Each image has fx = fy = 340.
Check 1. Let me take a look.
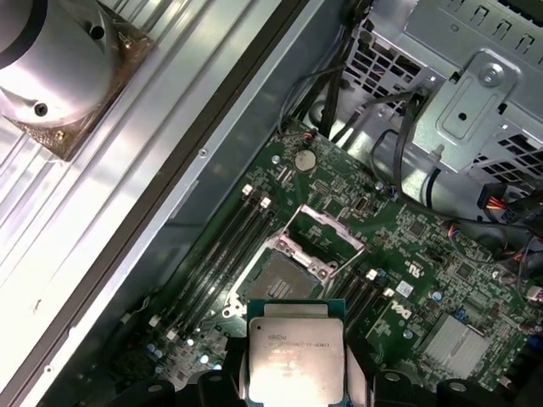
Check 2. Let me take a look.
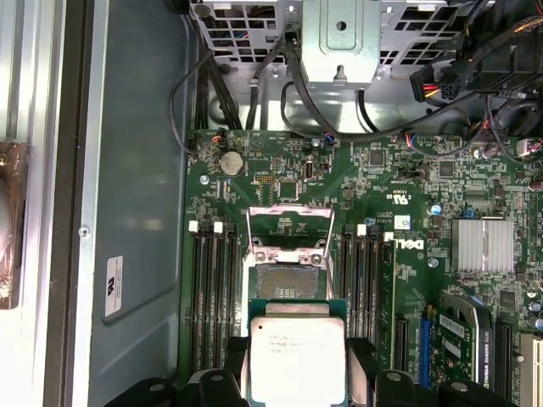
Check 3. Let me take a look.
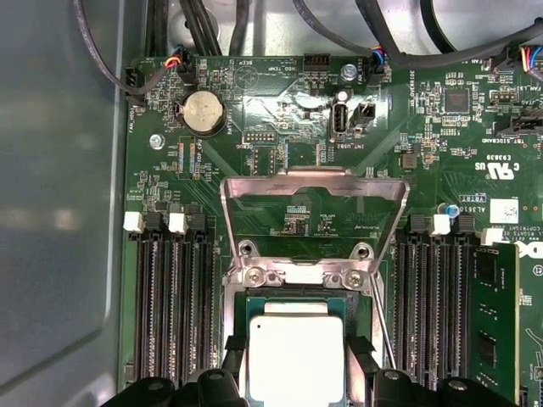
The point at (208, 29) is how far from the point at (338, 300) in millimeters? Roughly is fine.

156 millimeters.

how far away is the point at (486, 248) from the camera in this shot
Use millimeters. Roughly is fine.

142 millimeters.

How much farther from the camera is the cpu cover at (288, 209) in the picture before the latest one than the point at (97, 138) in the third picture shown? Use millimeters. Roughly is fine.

77 millimeters.

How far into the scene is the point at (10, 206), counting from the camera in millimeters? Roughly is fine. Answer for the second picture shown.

313 millimeters.

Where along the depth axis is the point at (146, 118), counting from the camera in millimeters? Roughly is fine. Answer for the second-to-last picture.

210 millimeters.

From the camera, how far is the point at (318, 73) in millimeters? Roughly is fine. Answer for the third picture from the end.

298 millimeters.

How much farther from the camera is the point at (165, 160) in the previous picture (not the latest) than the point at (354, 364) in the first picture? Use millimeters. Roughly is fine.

121 millimeters.

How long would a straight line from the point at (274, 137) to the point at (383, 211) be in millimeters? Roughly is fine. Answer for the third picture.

64 millimeters.

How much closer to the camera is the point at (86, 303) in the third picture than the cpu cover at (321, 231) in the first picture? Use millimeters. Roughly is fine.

175 millimeters.

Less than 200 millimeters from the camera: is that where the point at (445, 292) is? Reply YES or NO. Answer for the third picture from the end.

NO.

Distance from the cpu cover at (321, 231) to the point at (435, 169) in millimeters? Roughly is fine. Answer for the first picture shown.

126 millimeters.

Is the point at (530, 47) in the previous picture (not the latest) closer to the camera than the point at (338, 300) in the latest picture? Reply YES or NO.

NO.

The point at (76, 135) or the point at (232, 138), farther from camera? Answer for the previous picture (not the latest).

The point at (232, 138).

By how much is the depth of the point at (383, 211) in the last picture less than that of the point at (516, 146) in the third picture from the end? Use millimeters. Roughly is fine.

96 millimeters.

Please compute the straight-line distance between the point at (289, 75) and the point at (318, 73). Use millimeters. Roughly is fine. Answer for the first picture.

61 millimeters.

